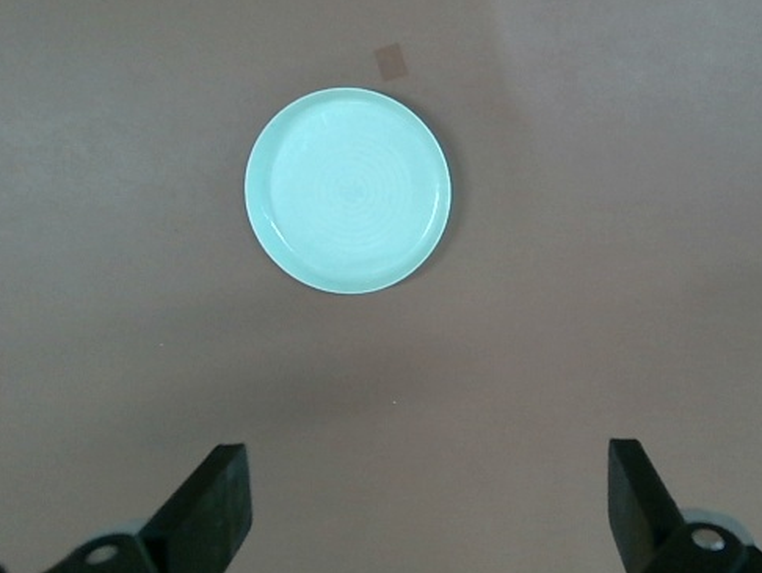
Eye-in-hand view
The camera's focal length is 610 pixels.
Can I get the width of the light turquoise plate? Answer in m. About 0.187 meters.
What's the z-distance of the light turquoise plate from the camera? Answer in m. About 0.559 meters.
